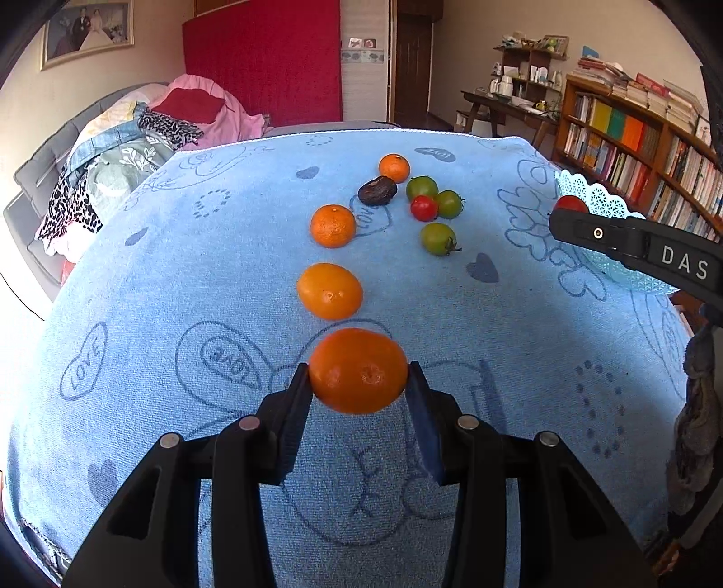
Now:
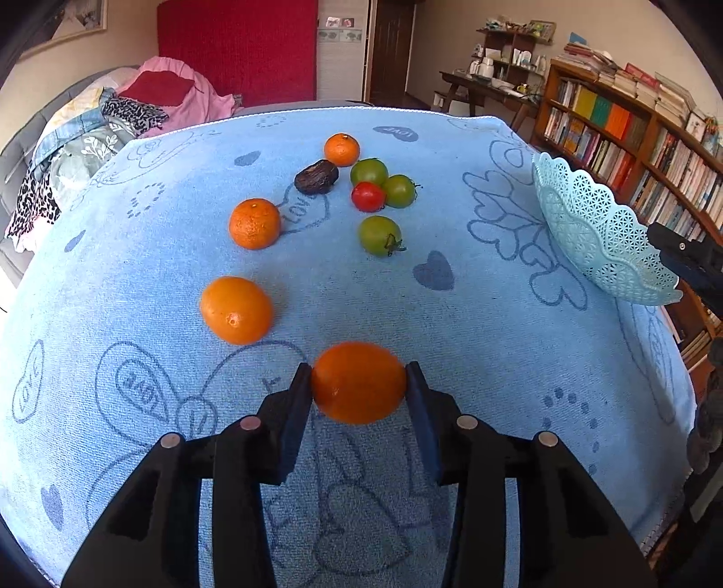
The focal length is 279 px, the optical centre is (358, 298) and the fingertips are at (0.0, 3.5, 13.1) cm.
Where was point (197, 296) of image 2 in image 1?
[283, 283]
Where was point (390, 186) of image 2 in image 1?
[441, 199]
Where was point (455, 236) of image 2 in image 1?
[496, 241]
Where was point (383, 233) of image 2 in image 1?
[443, 236]
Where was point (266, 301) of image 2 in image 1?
[358, 285]
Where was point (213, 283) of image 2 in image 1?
[310, 268]
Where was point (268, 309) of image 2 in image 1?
[360, 291]
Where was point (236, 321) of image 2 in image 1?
[333, 300]
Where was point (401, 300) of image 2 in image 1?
[459, 289]
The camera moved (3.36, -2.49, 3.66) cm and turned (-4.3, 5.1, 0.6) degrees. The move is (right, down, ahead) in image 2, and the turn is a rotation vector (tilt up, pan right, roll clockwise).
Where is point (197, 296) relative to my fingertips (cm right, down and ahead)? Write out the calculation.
Same point in image 1: (283, 283)
Lens distortion: too large to triangulate
Depth by eye ~ 16.8 cm
Right of the camera ~ -11.1 cm
Down from the camera ~ -0.2 cm
Offset = (right, down, depth) - fingertips = (-11.1, -0.2, 16.8) - (0.0, 3.5, 13.1) = (-11.1, -3.7, 3.7) cm
Between the fingers? no
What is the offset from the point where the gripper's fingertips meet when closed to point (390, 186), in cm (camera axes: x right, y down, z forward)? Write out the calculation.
Same point in image 1: (441, 199)
Lens distortion: too large to triangulate
Depth by eye ~ 22.4 cm
Right of the camera ~ 2.7 cm
Down from the camera ~ -9.6 cm
Offset = (right, down, depth) - fingertips = (2.7, -9.6, 22.4) - (0.0, 3.5, 13.1) = (2.7, -13.1, 9.3) cm
Between the fingers? no
